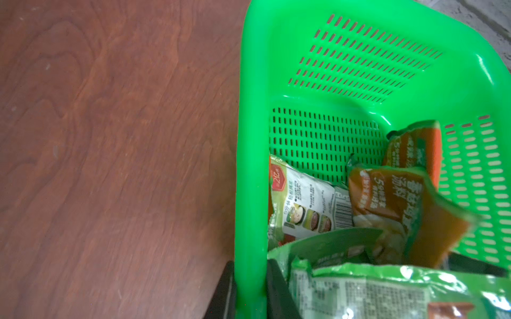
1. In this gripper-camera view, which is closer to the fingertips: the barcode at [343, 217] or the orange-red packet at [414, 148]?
The barcode
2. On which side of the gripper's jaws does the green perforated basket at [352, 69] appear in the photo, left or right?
Right
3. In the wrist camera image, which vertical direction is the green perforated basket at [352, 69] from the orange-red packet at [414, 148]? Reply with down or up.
Up
